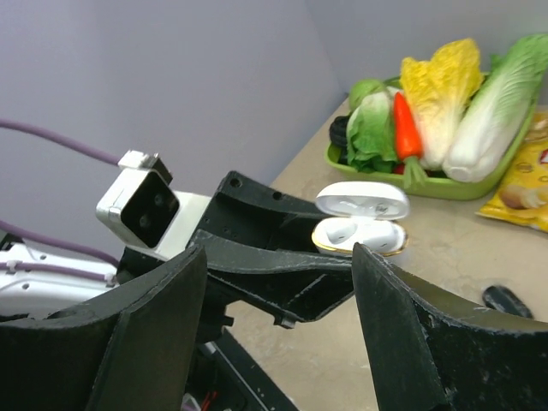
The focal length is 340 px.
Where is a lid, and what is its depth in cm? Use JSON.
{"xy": [347, 199], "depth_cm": 18.8}
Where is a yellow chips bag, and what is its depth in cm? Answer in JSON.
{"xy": [518, 203], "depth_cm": 50.9}
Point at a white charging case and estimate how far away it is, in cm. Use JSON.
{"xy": [366, 209], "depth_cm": 19.0}
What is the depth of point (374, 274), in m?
0.11
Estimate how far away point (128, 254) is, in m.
0.27
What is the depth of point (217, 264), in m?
0.20
